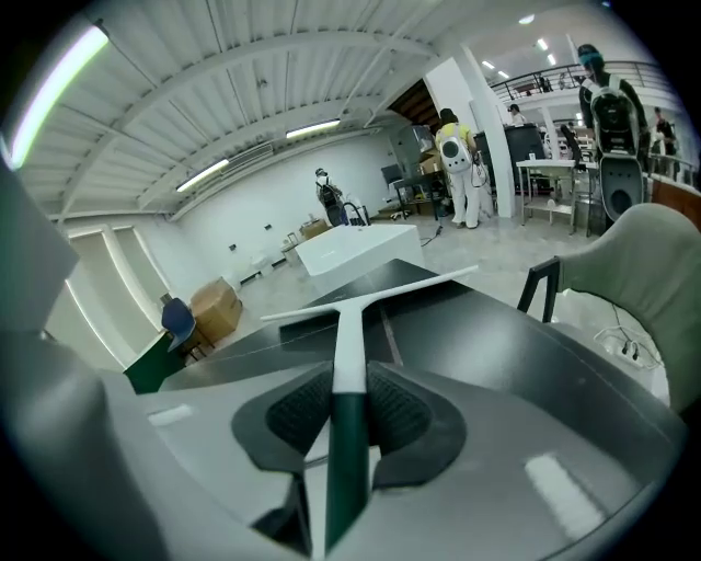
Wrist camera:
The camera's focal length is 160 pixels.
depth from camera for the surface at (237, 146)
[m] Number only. 2.56
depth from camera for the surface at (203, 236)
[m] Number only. 3.70
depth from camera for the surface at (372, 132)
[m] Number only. 4.08
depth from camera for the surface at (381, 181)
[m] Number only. 5.04
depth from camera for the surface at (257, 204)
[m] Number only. 4.04
